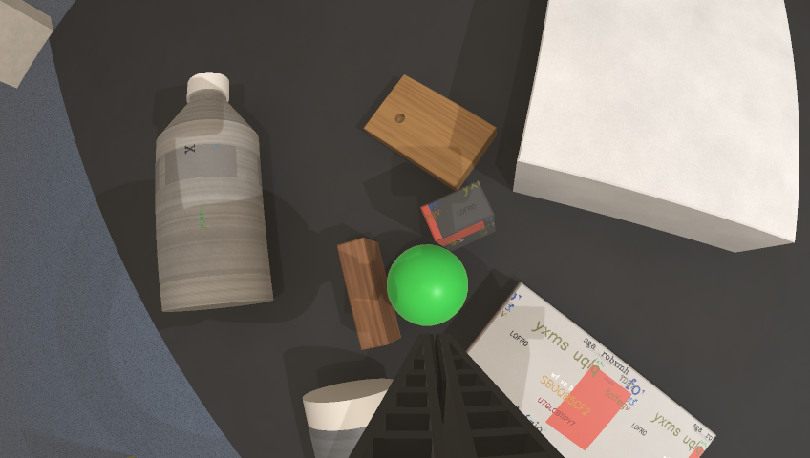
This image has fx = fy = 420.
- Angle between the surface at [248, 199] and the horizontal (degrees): 81 deg
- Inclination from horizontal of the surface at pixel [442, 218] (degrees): 0 deg
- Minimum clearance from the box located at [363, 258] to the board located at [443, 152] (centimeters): 5.1 cm
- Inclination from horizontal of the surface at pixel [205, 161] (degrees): 36 deg
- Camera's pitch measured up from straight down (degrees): 15 deg
